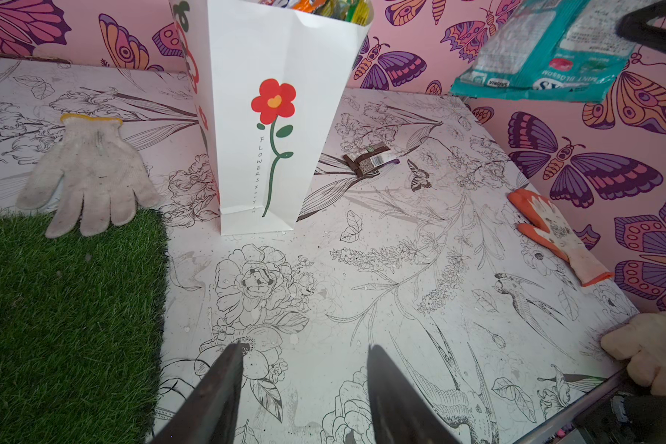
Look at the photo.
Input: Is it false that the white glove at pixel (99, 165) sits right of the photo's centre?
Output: Yes.
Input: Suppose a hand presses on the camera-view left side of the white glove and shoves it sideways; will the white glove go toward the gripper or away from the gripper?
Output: Toward the gripper.
